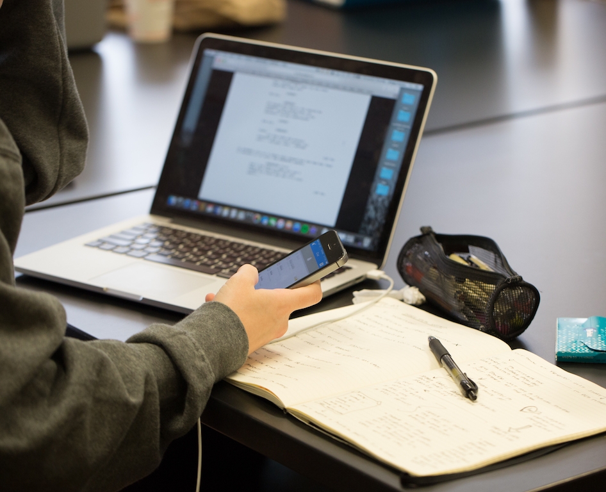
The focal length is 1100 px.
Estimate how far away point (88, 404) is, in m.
0.762
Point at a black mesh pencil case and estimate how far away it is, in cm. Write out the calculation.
Position in the image: (469, 282)
Edges: (406, 243), (532, 319)
Span in pixels = √((532 − 406)² + (319 − 243)²) = 147 px
Actual span ≈ 12.3 cm
Depth = focal length × actual span ÷ span in pixels = 1100 × 12.3 ÷ 147 = 92.0 cm
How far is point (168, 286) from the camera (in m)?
0.983
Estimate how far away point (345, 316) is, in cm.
93.7
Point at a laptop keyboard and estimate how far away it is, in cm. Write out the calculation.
Position in the image: (189, 250)
Edges: (90, 242), (349, 267)
Span in pixels = √((349 − 90)² + (267 − 242)²) = 260 px
Actual span ≈ 25.1 cm
Depth = focal length × actual span ÷ span in pixels = 1100 × 25.1 ÷ 260 = 106.2 cm
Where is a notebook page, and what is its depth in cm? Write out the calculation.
Position in the image: (359, 352)
Edges: (227, 379), (503, 343)
Span in pixels = √((503 − 227)² + (379 − 343)²) = 278 px
Actual span ≈ 22.3 cm
Depth = focal length × actual span ÷ span in pixels = 1100 × 22.3 ÷ 278 = 88.2 cm
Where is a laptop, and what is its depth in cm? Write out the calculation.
Position in the image: (261, 175)
Edges: (27, 274), (434, 75)
Span in pixels = √((434 − 27)² + (274 − 75)²) = 453 px
Actual span ≈ 44.5 cm
Depth = focal length × actual span ÷ span in pixels = 1100 × 44.5 ÷ 453 = 108.1 cm
